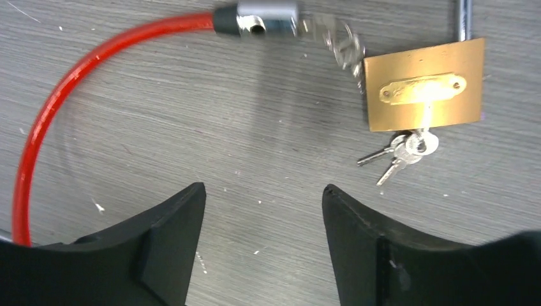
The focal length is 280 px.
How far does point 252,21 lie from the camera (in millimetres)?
184

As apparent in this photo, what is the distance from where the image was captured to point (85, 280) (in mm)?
54

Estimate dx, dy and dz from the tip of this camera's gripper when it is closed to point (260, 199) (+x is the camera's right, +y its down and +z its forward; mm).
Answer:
(-3, 21, 101)

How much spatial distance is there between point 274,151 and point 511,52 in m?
0.17

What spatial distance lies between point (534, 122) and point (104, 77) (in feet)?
1.09

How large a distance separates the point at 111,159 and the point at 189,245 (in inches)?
8.27

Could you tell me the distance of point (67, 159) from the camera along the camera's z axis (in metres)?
0.30

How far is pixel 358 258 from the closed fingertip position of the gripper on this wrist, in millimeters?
69

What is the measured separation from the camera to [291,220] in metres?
0.25

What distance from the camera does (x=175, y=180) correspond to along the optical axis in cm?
27.0

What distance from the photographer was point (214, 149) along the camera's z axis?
0.807 ft

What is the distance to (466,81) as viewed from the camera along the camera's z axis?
16.4cm

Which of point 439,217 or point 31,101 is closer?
point 439,217

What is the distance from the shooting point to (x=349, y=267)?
0.10 metres

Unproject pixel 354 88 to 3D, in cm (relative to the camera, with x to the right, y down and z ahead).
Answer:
(6.2, -4.9, 19.7)

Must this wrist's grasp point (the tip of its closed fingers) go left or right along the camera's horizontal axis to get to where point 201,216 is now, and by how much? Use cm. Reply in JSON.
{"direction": "left", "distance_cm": 3.1}

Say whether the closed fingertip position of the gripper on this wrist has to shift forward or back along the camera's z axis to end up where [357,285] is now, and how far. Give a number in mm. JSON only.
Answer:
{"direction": "back", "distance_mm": 57}

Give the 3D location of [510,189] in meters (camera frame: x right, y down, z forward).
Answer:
(0.171, 0.023, 0.191)

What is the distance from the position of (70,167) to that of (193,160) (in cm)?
16.0

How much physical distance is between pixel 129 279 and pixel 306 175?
6.94 inches

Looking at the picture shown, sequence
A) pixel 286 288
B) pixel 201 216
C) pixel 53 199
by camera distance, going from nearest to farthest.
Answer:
pixel 201 216, pixel 286 288, pixel 53 199

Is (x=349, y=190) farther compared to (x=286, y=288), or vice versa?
(x=286, y=288)

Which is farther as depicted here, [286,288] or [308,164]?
[286,288]

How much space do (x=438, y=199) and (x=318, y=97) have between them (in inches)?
4.71

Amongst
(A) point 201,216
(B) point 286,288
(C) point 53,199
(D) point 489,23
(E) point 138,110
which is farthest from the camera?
(C) point 53,199

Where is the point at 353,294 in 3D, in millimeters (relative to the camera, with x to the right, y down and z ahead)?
(30, 48, 96)

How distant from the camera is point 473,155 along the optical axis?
7.50 inches
